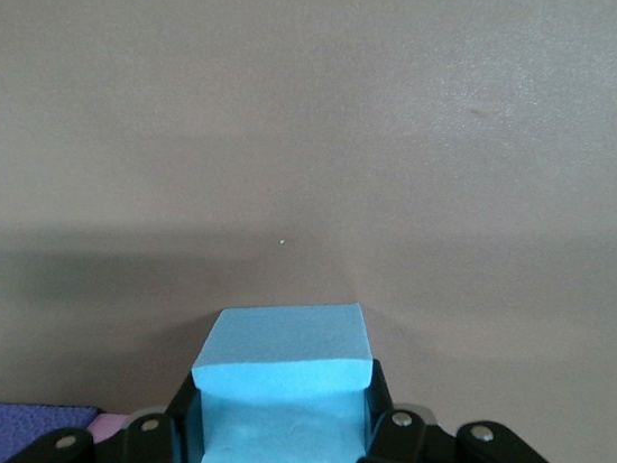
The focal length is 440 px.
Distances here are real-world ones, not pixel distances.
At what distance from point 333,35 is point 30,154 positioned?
0.139 m

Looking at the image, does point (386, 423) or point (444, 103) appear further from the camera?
point (444, 103)

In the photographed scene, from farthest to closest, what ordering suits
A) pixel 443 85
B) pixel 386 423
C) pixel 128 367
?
pixel 128 367 > pixel 443 85 > pixel 386 423

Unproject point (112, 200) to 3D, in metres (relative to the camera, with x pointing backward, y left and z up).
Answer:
(-0.188, 0.085, 0.014)

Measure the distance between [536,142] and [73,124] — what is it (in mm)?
196

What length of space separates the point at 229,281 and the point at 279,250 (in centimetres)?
2.6

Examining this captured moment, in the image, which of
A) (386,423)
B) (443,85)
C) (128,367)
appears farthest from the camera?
(128,367)

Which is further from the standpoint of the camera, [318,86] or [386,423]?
[318,86]

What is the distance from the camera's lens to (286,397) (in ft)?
0.425

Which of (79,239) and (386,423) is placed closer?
(386,423)

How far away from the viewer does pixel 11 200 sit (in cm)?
19.0

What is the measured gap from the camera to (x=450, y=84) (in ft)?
0.580

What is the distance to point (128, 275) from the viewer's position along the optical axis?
193 mm

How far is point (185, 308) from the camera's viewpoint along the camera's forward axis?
0.636 feet

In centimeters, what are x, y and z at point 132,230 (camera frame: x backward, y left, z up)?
(-19.0, 7.6, 0.1)

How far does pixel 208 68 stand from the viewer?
179mm

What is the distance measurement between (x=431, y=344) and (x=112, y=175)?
6.20 inches

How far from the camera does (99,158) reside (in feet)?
0.611

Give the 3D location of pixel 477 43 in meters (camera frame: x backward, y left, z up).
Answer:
(-0.174, -0.069, 0.077)

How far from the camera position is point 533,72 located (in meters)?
0.175

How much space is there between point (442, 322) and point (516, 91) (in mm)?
103

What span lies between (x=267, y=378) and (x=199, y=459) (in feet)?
0.107

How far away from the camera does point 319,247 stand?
0.188 meters
